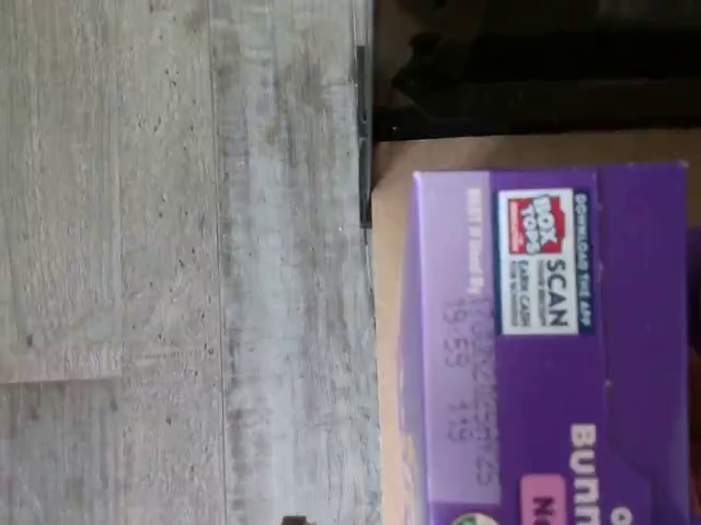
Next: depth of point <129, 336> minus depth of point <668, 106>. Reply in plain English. Relative to point <668, 106>, point <129, 336> is further back by 12 cm.
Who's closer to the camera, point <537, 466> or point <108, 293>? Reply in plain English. Of point <537, 466> and point <108, 293>, the lower depth value goes to point <537, 466>.
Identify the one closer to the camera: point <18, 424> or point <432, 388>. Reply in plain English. The nearer to the camera, of point <18, 424> and point <432, 388>, is point <432, 388>.
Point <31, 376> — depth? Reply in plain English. The camera is separated from point <31, 376> by 38 cm.
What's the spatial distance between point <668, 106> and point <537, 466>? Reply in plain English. The straight-line distance between point <668, 106> and point <537, 466> is 21 cm.
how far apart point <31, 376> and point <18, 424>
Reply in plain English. A straight line from point <31, 376> to point <18, 424> would be 3 cm long.
